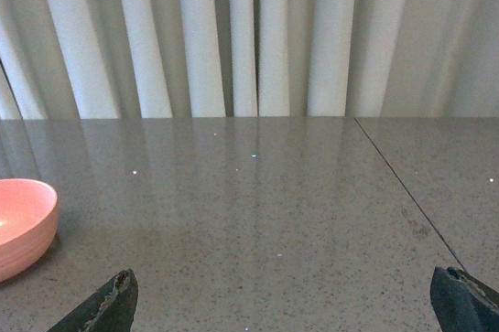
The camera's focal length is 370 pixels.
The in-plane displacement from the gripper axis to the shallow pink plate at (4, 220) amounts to 27 centimeters left and 15 centimeters down.
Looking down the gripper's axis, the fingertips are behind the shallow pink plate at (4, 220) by 25 centimeters.
